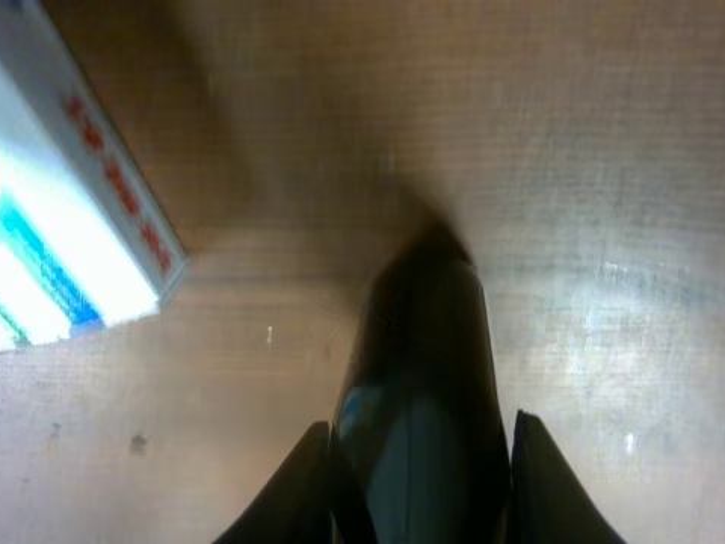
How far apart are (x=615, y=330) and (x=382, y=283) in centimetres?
7.3

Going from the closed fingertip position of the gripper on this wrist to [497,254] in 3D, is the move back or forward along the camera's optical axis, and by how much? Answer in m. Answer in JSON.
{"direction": "forward", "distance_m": 0.041}

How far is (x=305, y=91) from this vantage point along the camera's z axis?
0.391 feet

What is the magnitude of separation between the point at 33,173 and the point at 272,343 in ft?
0.26

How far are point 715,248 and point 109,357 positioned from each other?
191 millimetres

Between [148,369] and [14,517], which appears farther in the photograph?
[14,517]

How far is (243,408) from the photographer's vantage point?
0.582 feet

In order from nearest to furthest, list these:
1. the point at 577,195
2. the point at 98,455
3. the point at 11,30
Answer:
the point at 11,30 → the point at 577,195 → the point at 98,455

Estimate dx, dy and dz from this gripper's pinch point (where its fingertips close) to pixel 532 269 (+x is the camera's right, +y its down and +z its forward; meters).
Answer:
(0.042, -0.035, 0.042)

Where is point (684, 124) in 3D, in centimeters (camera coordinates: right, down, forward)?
(7.8, -3.6, 11.3)

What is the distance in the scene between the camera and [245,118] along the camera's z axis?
12.4cm

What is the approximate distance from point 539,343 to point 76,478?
192 mm

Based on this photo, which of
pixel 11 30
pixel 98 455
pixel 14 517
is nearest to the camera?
pixel 11 30

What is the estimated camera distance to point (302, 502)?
64mm

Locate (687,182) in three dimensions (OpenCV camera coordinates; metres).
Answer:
(0.084, -0.023, 0.120)

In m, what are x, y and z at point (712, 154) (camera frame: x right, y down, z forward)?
(0.087, -0.029, 0.116)

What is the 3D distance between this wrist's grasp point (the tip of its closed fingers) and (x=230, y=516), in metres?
0.15

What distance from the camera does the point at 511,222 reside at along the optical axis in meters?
0.13

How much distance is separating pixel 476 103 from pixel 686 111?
0.05m

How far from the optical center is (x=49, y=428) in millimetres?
194

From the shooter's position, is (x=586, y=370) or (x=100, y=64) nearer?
(x=100, y=64)

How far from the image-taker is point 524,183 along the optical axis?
125 mm

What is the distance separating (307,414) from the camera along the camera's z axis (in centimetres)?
17.6

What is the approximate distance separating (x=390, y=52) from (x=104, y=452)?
0.18 meters

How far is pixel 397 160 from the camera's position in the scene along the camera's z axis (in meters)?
0.12

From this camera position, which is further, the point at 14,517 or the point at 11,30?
the point at 14,517

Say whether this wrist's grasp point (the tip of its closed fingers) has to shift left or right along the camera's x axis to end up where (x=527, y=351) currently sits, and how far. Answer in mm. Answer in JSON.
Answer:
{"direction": "right", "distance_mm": 46}
